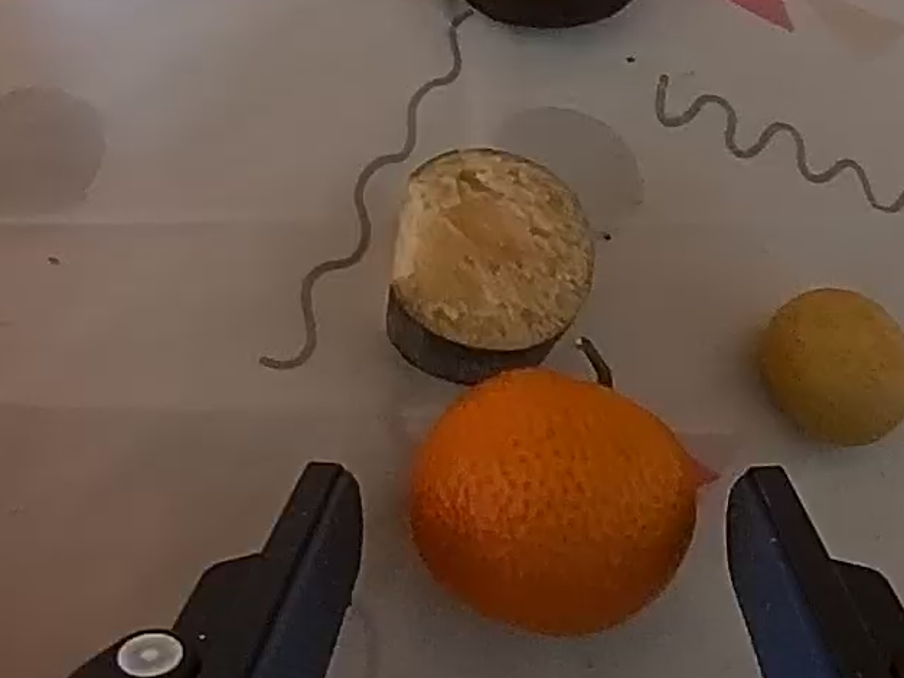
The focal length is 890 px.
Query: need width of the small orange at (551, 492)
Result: It's about 3.7 cm across.
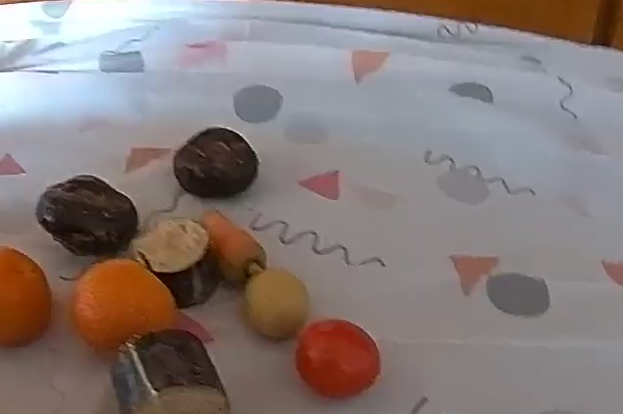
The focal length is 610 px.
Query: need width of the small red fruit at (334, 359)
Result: It's about 3.0 cm across.
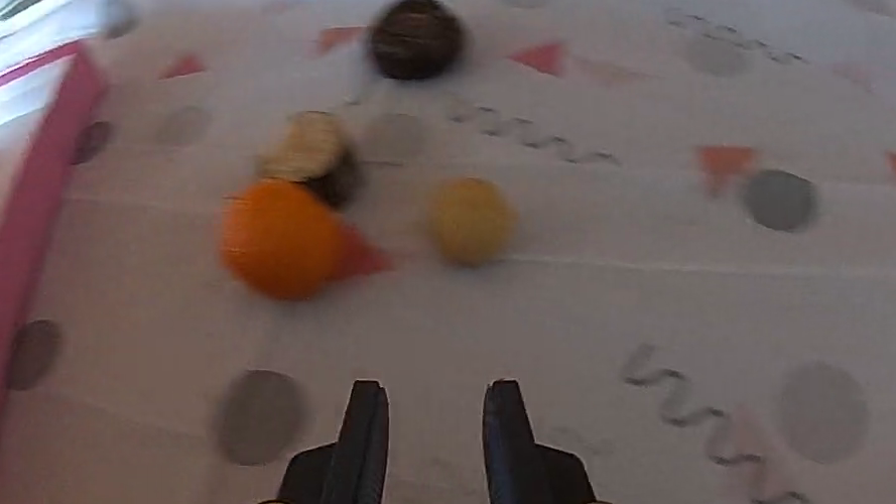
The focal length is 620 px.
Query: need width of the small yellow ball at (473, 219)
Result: It's about 2.6 cm across.
